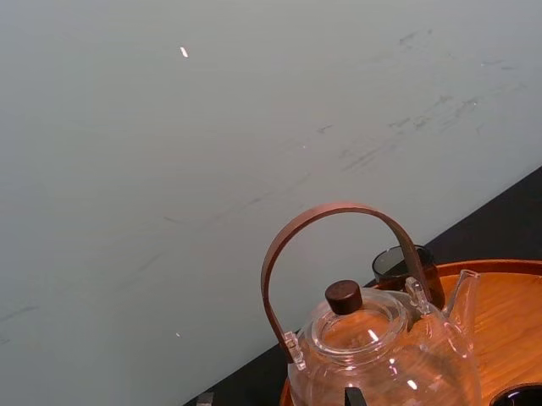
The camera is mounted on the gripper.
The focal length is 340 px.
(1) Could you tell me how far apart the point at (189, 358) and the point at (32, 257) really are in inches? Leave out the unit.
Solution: 8.5
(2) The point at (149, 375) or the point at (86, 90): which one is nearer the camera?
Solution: point at (86, 90)
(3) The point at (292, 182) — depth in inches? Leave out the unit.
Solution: 16.7
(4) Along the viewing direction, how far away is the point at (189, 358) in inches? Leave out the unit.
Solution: 16.7
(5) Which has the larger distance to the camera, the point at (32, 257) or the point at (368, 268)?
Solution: point at (368, 268)
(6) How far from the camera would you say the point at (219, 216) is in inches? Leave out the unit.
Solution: 15.9
